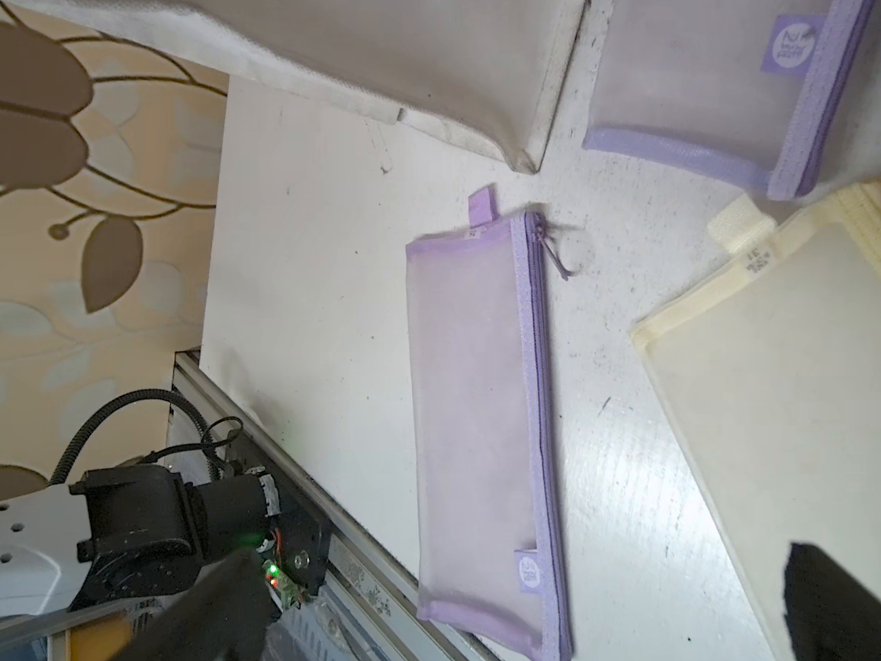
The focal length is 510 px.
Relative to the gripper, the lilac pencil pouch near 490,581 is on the left.
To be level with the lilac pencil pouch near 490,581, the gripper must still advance 5 inches.
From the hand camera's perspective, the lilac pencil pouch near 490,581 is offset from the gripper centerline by 8 inches down.
